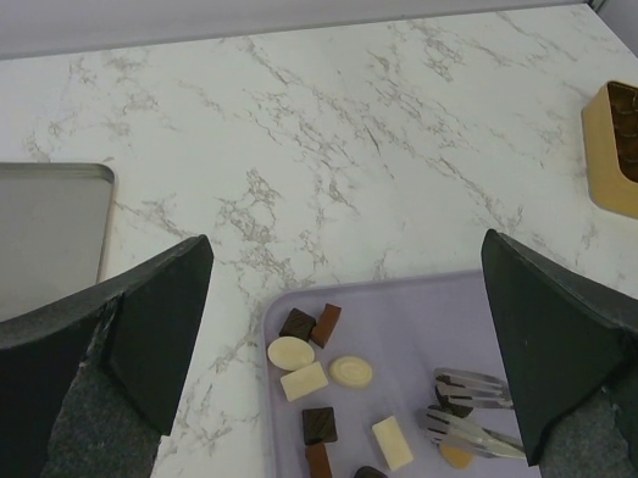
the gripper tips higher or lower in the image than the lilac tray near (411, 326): higher
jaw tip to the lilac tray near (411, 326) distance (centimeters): 33.4
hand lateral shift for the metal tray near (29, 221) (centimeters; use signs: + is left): 30.3
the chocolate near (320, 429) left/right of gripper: left
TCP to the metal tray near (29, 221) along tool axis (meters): 0.182
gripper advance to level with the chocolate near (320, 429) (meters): 0.013
